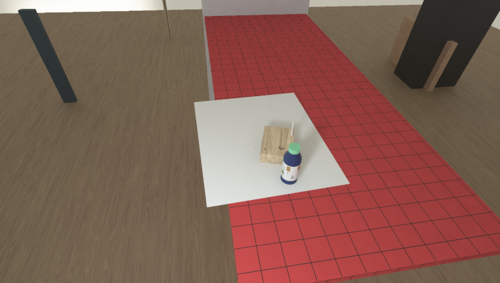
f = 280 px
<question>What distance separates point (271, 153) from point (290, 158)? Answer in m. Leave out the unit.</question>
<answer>0.105</answer>
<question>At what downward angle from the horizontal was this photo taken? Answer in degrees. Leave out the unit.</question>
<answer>42</answer>
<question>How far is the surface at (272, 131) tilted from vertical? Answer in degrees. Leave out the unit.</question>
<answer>90</answer>
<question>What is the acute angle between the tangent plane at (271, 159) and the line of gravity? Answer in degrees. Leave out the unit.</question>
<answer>0</answer>
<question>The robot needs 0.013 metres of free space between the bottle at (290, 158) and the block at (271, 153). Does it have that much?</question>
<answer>Yes</answer>
